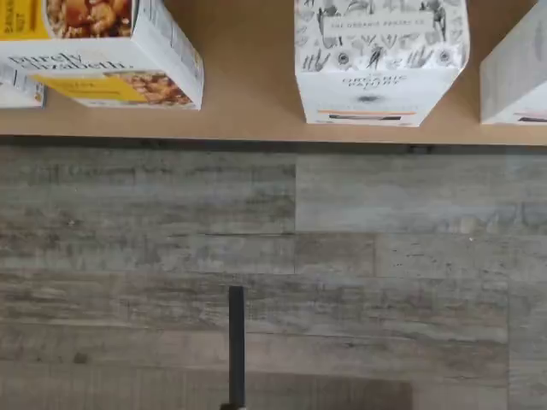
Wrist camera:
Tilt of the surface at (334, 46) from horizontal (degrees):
8
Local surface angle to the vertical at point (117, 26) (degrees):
87
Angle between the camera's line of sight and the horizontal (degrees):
83
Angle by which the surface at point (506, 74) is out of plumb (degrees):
1
